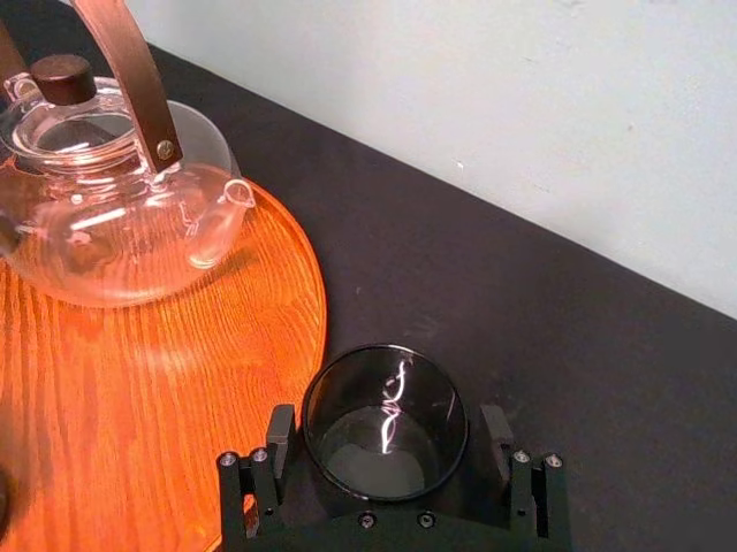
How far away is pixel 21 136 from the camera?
9.21 inches

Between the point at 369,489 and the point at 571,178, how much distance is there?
24.1 centimetres

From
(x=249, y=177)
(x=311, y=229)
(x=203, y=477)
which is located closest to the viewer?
(x=203, y=477)

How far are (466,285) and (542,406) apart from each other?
9.2 cm

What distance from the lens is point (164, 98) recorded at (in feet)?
0.685

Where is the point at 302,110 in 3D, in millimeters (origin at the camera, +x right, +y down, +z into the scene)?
(-67, -169, 443)

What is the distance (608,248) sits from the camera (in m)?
0.326

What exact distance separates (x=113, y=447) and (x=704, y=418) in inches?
12.20

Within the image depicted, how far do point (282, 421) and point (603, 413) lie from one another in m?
0.179

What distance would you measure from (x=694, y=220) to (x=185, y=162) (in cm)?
30.3

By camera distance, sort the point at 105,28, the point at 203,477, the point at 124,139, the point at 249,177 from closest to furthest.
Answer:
the point at 105,28
the point at 203,477
the point at 124,139
the point at 249,177

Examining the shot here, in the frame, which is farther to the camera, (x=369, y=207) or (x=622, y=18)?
(x=369, y=207)

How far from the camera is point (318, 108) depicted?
0.427 metres

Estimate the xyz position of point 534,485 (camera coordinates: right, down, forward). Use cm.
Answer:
(5.4, 6.7, 14.8)

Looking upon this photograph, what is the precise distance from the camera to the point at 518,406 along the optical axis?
0.809 feet

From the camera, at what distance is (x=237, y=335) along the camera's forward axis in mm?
266

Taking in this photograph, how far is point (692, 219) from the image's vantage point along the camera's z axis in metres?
0.279

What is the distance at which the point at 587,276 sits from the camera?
313 millimetres

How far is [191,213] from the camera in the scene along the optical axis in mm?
246

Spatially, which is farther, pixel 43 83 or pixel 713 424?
pixel 713 424

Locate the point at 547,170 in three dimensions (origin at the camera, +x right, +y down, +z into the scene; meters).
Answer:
(0.125, -0.080, 0.320)

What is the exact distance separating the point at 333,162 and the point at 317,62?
9.0cm

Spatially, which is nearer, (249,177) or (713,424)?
(713,424)
